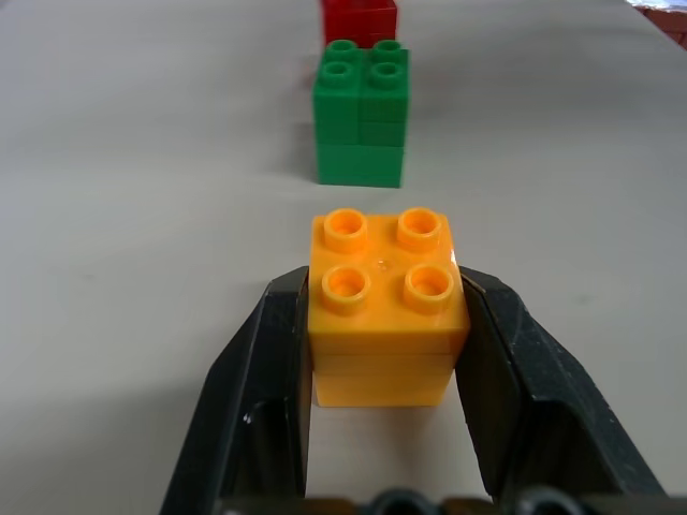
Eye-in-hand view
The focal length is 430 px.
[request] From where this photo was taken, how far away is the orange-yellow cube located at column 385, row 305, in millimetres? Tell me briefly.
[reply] Depth: 81mm.
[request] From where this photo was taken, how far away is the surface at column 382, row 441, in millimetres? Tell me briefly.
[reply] Depth: 87mm.
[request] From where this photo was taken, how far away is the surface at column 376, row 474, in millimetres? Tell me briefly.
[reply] Depth: 84mm.
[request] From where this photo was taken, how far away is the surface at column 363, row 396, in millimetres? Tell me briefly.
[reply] Depth: 91mm.
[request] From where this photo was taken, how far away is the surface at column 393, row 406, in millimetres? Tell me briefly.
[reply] Depth: 91mm.
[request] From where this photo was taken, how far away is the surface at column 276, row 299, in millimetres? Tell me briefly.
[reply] Depth: 79mm.
